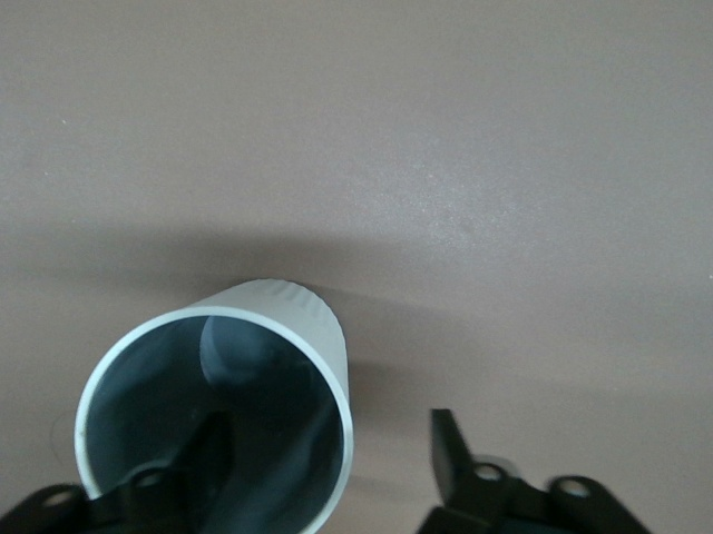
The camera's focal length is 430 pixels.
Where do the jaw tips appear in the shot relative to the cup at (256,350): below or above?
below
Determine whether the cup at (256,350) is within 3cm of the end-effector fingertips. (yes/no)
no
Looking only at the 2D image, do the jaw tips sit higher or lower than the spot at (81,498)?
higher
